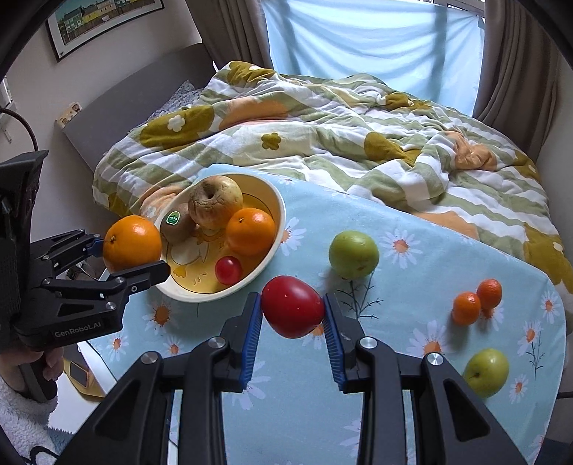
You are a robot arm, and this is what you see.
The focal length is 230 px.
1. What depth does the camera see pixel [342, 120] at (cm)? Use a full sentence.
The camera sees pixel [342, 120] at a depth of 71.3 cm.
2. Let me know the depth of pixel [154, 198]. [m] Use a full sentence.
Pixel [154, 198] is at a depth of 0.697 m.
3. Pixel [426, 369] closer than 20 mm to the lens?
no
